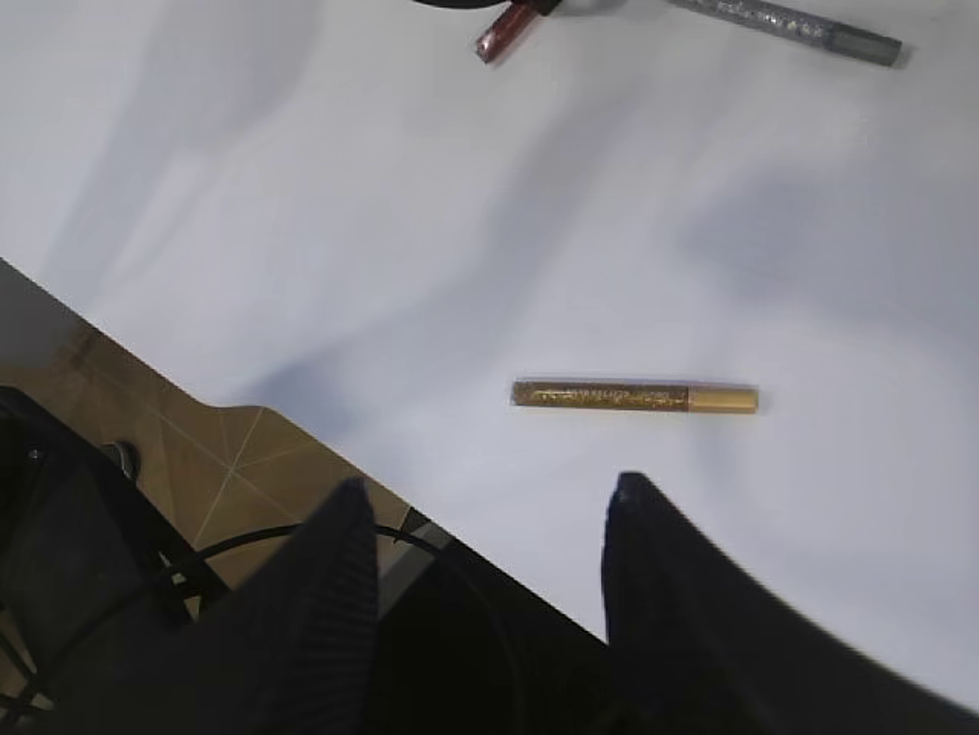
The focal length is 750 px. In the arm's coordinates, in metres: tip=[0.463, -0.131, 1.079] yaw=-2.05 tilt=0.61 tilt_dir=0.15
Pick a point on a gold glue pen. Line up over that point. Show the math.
Gold glue pen: pixel (635, 395)
Where the gripper would land: (684, 412)
Gap right in the picture ≈ -0.025 m
Gap up in the picture ≈ 0.009 m
Picture right, in the arm's axes = (cos(yaw), sin(yaw)) = (cos(-2.05), sin(-2.05)) = (-0.461, -0.887)
Picture up, in the arm's axes = (-sin(yaw), cos(yaw)) = (0.887, -0.461)
Move = gap right * picture right + gap up * picture up = -0.025 * (-0.461, -0.887) + 0.009 * (0.887, -0.461) = (0.020, 0.018) m
Target = tip + move = (0.463, -0.131) + (0.020, 0.018) = (0.483, -0.113) m
Length of the move = sqrt(0.020^2 + 0.018^2) = 0.027 m
Lined up before the move (within 0.02 m)? 0.027 >= 0.02, so no
